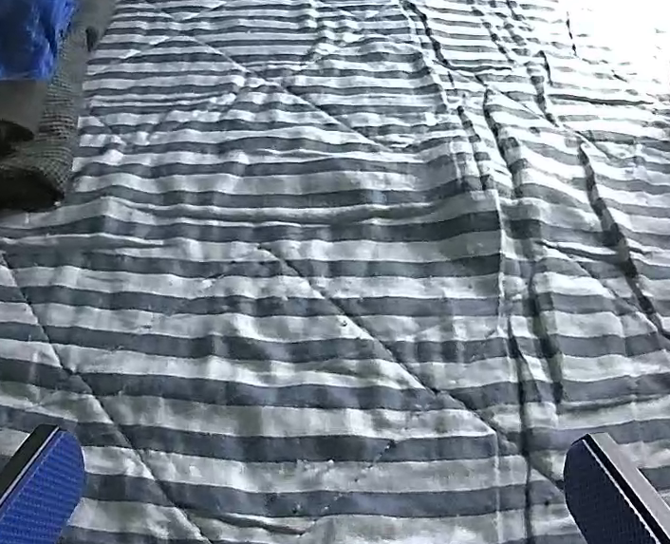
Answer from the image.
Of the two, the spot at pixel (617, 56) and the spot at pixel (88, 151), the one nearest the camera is the spot at pixel (88, 151).
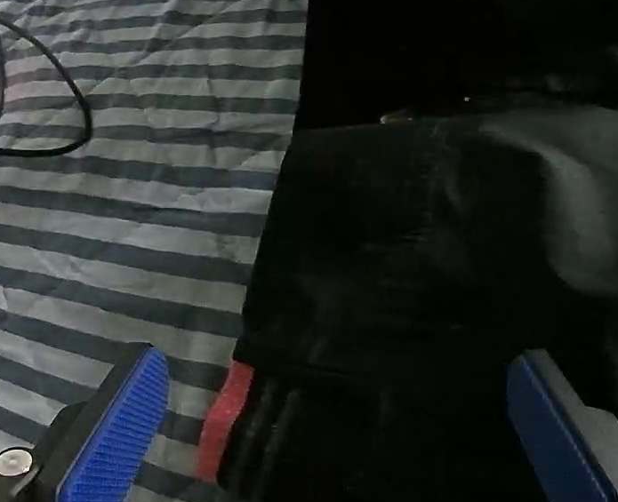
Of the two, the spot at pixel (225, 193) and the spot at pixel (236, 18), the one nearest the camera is the spot at pixel (225, 193).
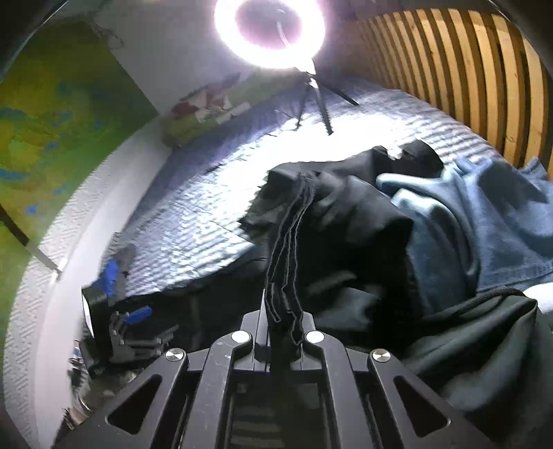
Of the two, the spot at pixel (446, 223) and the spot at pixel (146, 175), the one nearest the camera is the spot at pixel (446, 223).
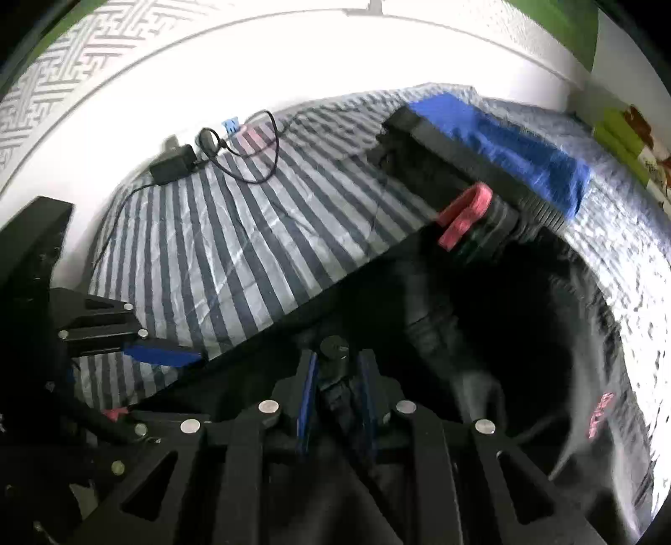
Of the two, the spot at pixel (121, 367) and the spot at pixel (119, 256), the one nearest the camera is the spot at pixel (121, 367).
